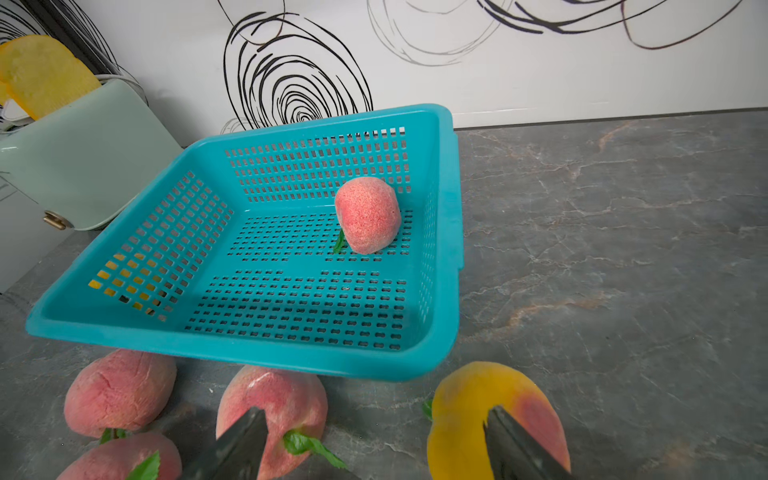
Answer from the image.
> Which side of the frame should the arm head for if it wants to avoid the basket at column 214, row 275: left or right?
right
> If the green leaf at column 300, row 444 were moved to exactly where the pink peach at column 366, row 201 is, would it look smaller in the photo?
yes
> In a camera frame with z pointing forward, is the z-offset from the pink peach at column 366, row 201 to the green leaf at column 300, row 444 positive or negative?
negative
> If the items were numbered upward starting from the bottom of the picture, which of the pink peach at column 366, row 201 or the green leaf at column 300, row 444 gets the smaller number?
the green leaf
